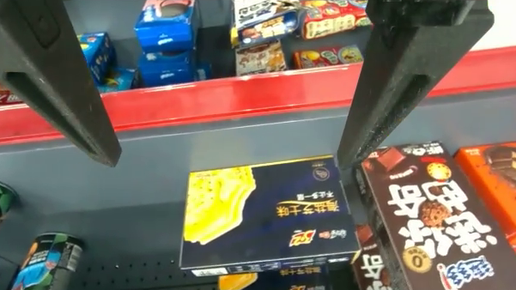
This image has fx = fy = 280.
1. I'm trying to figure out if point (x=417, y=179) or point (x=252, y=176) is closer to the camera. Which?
point (x=417, y=179)
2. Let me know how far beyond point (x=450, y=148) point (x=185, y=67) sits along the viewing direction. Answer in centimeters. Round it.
25 cm
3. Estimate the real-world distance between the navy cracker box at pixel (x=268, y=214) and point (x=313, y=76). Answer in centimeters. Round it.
13 cm
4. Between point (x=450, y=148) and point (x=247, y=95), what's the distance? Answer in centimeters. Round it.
21 cm
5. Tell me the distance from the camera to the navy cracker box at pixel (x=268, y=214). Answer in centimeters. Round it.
26 cm
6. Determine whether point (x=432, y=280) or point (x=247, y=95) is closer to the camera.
point (x=432, y=280)
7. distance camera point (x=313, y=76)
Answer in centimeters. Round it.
26 cm
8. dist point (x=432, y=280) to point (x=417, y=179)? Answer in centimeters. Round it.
8 cm
